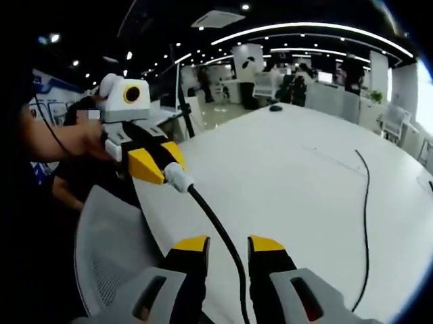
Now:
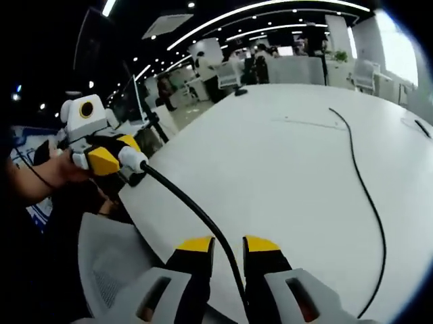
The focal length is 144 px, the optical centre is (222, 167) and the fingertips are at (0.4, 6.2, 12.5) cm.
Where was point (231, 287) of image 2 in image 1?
[222, 287]
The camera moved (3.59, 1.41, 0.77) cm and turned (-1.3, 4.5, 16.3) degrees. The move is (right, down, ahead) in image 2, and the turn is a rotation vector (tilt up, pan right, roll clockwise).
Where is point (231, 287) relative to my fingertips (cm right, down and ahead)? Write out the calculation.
In image 1: (222, 287)
Lens distortion: too large to triangulate
Estimated depth ≈ 17.5 cm
Right of the camera ≈ 1.5 cm
Down from the camera ≈ 19.9 cm
From the fingertips = (right, down, depth) − fingertips = (1.5, 19.9, 17.5) − (0.4, 6.2, 12.5) = (1.1, 13.7, 5.0) cm
Would closing now pinch that exact spot? no
